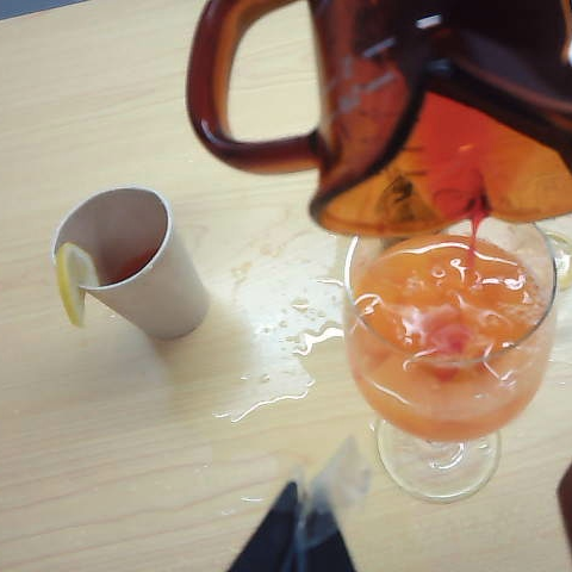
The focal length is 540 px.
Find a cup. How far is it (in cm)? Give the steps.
Location: (150, 285)
Edges: (80, 204), (203, 316)
Span in pixels = √((203 − 80)² + (316 − 204)²) = 166 px
True span ≈ 10.9 cm
Distance from the camera = focal length × true span ÷ span in pixels = 540 × 10.9 ÷ 166 = 35.5 cm
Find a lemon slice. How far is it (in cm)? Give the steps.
Location: (76, 271)
Edges: (70, 244), (84, 312)
Span in pixels = √((84 − 70)² + (312 − 244)²) = 69 px
True span ≈ 4.0 cm
Distance from the camera = focal length × true span ÷ span in pixels = 540 × 4.0 ÷ 69 = 31.3 cm
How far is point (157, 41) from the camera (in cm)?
58.4
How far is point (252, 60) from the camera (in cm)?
54.8
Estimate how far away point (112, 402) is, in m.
0.38
